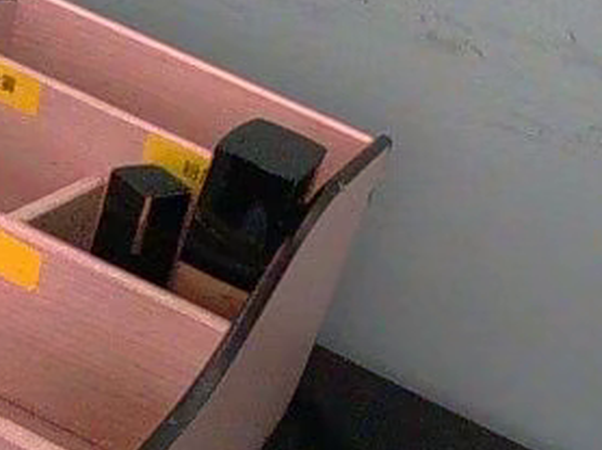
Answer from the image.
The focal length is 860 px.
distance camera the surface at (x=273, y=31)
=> Approx. 0.416 m.
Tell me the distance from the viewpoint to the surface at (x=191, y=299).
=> Approx. 0.269 m.
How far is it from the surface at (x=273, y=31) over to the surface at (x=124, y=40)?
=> Approx. 0.089 m.
